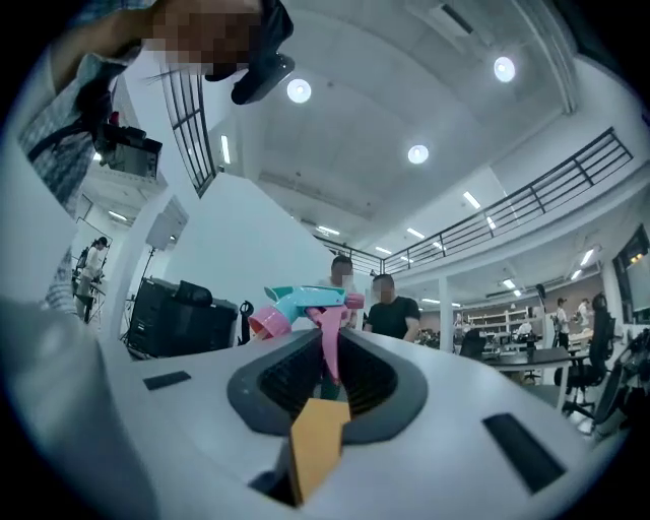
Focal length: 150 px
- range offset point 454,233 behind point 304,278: 1.8 feet.
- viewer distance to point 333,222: 20.3 feet.
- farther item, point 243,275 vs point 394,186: Point 394,186.
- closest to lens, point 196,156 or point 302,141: Point 196,156.
